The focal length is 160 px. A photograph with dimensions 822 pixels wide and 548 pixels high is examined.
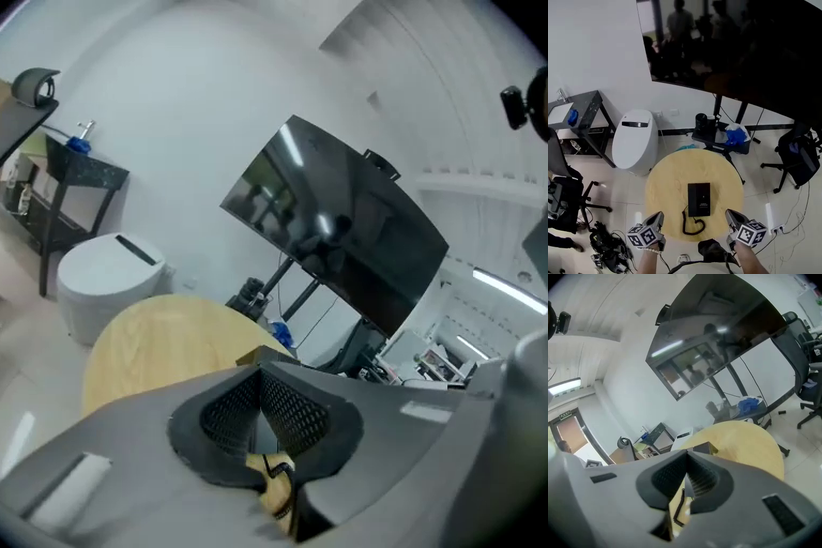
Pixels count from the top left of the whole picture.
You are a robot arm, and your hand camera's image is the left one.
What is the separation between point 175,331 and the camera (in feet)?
0.886

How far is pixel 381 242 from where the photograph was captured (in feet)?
2.410

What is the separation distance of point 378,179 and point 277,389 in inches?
38.70

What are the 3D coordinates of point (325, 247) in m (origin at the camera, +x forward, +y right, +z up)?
(0.757, 0.248, 0.124)

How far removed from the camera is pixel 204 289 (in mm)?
1093

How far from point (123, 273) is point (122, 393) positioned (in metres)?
0.639

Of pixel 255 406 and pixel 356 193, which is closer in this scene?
pixel 255 406

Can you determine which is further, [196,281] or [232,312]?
[196,281]

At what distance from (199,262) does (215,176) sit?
571 millimetres

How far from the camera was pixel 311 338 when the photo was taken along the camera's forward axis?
1700 millimetres

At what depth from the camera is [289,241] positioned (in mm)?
760

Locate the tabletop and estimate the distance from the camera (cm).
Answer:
(158,336), 23.0 cm

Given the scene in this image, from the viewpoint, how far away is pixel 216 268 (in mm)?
1066

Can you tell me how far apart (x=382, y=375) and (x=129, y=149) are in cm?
290.6

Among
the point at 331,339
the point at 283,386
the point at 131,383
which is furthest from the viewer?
the point at 331,339

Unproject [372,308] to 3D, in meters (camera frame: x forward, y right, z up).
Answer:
(0.778, 0.515, -0.172)

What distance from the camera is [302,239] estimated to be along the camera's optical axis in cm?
75.7

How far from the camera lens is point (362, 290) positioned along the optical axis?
0.772 meters
